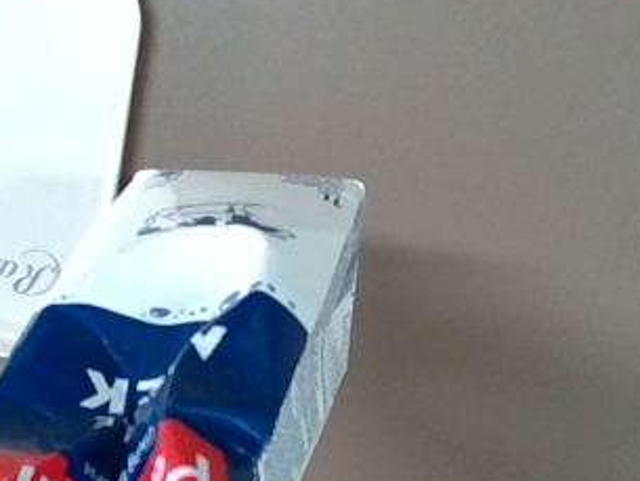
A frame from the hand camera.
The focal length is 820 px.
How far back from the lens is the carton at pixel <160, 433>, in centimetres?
Approximately 12.5 centimetres.
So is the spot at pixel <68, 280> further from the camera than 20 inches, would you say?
no
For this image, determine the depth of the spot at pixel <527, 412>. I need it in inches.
It's about 17.1 inches away.
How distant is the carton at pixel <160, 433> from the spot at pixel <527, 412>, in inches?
About 13.4 inches apart.
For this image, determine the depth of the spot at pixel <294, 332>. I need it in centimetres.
The spot at pixel <294, 332> sits about 16.1 centimetres away.
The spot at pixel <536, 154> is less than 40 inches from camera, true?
yes
